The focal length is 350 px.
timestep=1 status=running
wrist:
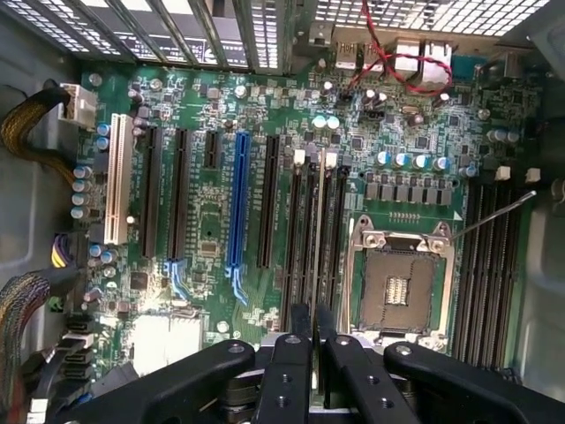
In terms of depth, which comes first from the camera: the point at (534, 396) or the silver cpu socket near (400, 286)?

The point at (534, 396).

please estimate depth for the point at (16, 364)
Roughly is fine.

168 millimeters.

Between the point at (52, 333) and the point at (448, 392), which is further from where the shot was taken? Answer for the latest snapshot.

The point at (52, 333).

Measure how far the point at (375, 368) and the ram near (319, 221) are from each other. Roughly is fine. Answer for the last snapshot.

149 millimeters.

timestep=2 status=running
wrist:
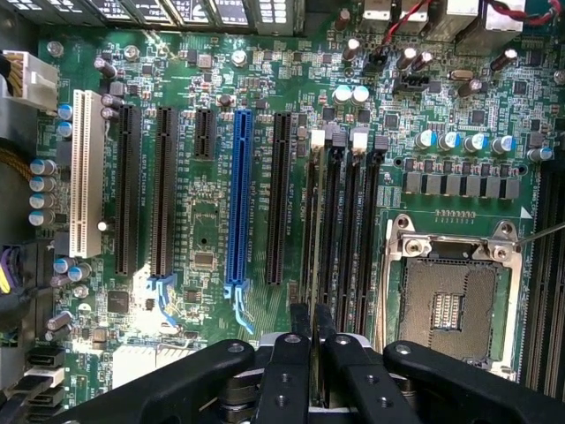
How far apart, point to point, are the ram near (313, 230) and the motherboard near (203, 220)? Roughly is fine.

59 millimeters.

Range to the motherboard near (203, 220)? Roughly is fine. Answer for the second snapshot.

188 millimeters.

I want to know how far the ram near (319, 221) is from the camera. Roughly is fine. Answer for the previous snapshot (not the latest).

235 millimeters.

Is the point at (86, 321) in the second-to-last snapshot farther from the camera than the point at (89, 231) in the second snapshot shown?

Yep.

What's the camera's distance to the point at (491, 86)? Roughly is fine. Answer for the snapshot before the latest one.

234 millimeters.

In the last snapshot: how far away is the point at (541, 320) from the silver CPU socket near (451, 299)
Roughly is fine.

51 millimeters.

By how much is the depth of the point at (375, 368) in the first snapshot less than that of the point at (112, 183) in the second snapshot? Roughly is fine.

97 millimeters.

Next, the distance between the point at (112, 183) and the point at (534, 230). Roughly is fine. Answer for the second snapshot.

230 millimeters.

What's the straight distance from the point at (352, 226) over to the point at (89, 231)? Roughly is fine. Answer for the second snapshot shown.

136 millimeters.

